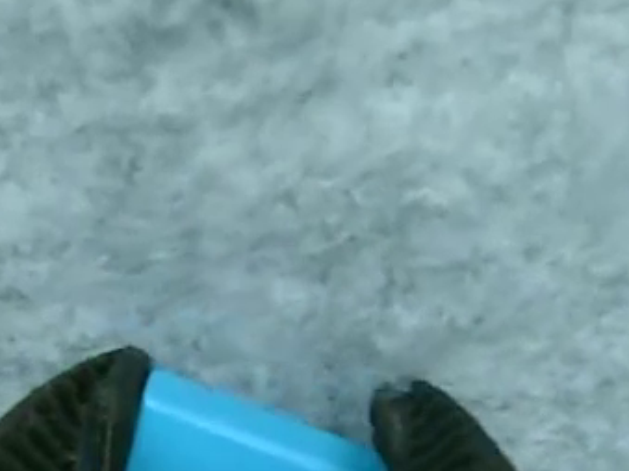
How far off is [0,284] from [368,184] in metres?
0.050

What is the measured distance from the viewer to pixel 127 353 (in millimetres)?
110

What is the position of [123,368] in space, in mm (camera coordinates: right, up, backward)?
(-25, -17, -107)

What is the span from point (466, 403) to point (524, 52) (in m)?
0.048

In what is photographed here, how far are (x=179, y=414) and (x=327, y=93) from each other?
0.046m

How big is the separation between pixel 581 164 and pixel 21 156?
0.069m

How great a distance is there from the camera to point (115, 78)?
9.8 cm

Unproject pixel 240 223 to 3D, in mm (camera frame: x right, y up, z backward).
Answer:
(-9, 2, -106)

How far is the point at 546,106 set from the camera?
10.2cm

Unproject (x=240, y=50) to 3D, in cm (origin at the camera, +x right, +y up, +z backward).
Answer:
(-0.9, 2.2, -9.8)

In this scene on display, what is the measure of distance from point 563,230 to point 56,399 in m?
0.067

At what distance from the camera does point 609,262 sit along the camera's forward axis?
0.361 feet

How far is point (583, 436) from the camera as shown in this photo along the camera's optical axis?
120 millimetres

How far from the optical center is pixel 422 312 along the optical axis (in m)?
0.111

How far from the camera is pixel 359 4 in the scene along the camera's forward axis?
0.096 metres

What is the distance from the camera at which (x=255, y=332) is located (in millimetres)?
112

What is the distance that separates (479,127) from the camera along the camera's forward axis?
0.102 m

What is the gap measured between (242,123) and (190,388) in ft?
0.122
